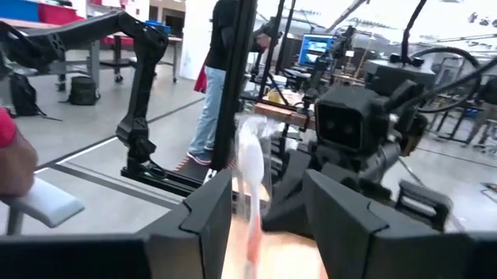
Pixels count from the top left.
Q: For alignment with the wrapped toothbrush at pixel (252, 174), what lateral step should the arm take? (in cm)
A: 0.7 cm to the left, more or less.
Q: How far in the gripper's pointing direction does the wrapped toothbrush at pixel (252, 174) lie beyond the fingertips? (in cm)
A: 3.5 cm more.
